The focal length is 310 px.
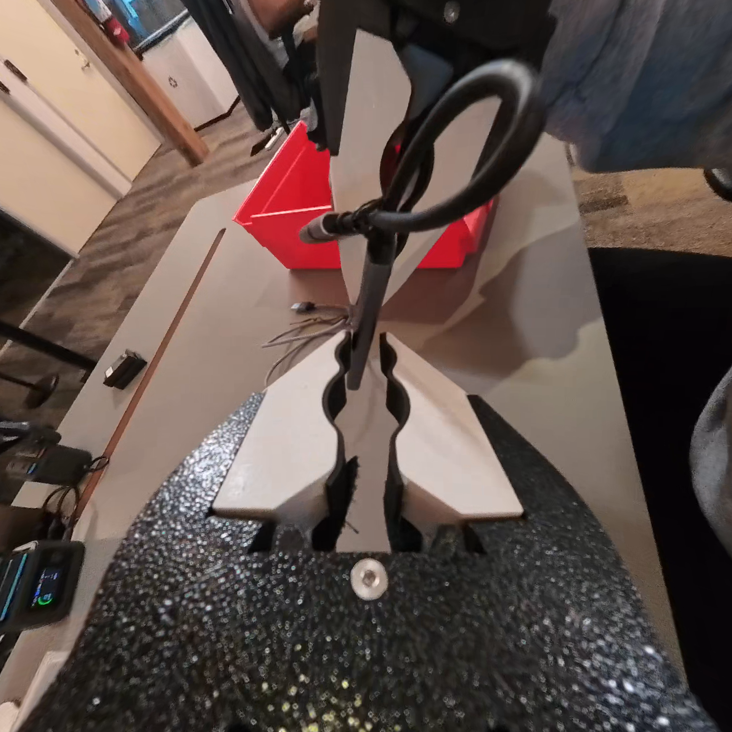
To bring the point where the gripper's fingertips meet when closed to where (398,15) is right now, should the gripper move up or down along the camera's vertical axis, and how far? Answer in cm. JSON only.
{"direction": "up", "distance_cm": 11.4}

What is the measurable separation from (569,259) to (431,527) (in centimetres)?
32.7

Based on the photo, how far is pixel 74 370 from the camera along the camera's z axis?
2069mm

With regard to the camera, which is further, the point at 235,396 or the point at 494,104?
the point at 235,396

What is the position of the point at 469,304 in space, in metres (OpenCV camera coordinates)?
(0.108, -0.064, 0.319)

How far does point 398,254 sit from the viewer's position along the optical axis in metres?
0.144

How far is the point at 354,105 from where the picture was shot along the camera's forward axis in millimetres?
121

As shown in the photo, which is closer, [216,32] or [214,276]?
[214,276]

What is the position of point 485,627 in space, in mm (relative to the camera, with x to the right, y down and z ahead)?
(17, 38, 45)

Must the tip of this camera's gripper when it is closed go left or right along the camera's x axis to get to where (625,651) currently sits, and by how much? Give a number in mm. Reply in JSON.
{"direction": "right", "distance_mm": 38}

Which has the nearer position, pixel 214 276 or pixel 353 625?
pixel 353 625

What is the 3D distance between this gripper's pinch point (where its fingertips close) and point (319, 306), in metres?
0.269

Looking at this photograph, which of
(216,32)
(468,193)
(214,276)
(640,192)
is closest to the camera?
(468,193)

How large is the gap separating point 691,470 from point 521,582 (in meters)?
0.363

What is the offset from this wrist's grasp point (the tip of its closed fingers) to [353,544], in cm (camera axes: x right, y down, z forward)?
(-1.1, 16.2, 10.1)

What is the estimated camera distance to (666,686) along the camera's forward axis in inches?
1.68

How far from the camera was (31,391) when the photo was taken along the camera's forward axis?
208.4 centimetres

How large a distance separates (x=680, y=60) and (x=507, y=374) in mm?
211

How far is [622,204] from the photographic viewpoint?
42.63 inches

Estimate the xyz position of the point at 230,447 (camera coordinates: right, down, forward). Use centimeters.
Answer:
(-3.4, 2.0, 7.7)

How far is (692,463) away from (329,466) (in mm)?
378

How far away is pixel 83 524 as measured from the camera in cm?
38.1

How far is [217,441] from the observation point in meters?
0.079

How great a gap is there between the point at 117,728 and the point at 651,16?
0.313 m

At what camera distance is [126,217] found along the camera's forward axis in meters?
3.223

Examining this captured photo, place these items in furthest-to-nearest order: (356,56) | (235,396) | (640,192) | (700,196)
1. (640,192)
2. (700,196)
3. (235,396)
4. (356,56)

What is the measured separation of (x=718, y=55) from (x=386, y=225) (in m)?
0.244
